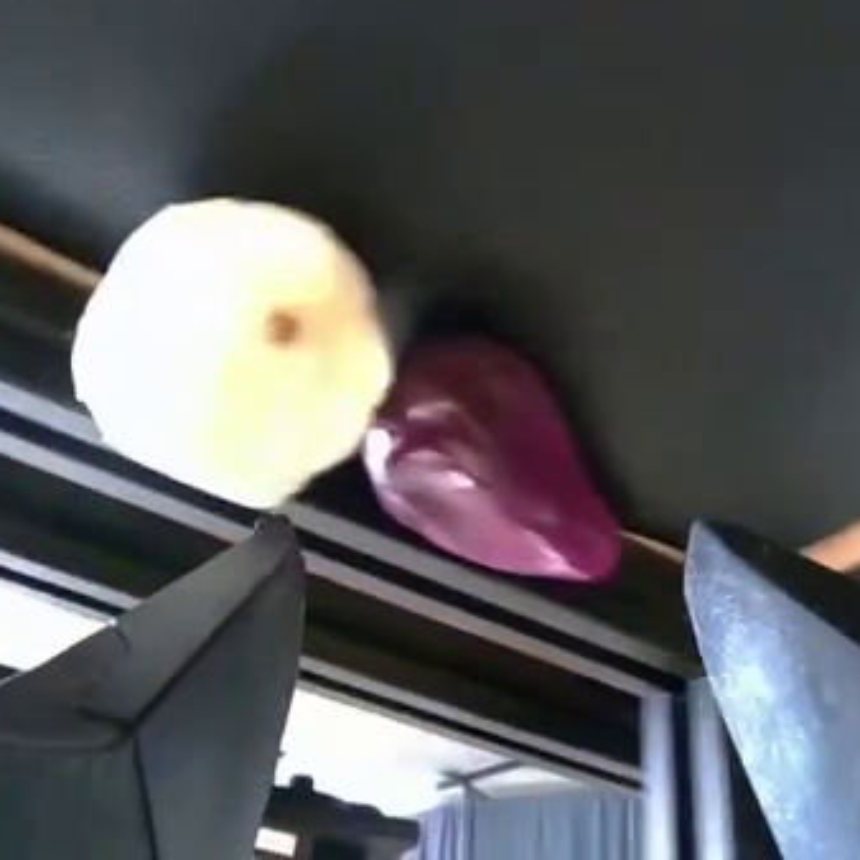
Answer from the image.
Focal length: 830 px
If I'm looking into the lens and want the eggplant moved next to the garlic bulb, do I move it to my right or left?
A) left
B) right
-> B)
Scanning the photo from left to right, which object comes up first: the garlic bulb or the eggplant?
A) the garlic bulb
B) the eggplant
-> A)
